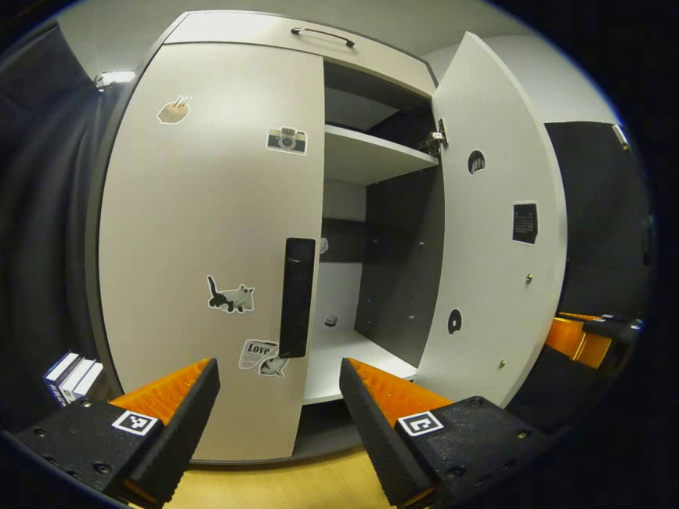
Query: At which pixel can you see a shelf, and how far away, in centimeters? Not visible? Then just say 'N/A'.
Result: 364,154, 41.1 cm
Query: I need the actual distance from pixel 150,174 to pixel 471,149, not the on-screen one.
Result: Around 45.8 cm.
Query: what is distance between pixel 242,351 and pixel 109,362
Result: Around 17.4 cm.
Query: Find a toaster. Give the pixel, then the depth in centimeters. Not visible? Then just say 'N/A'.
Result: N/A
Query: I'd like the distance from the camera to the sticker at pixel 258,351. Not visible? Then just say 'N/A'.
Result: Around 26.6 cm.
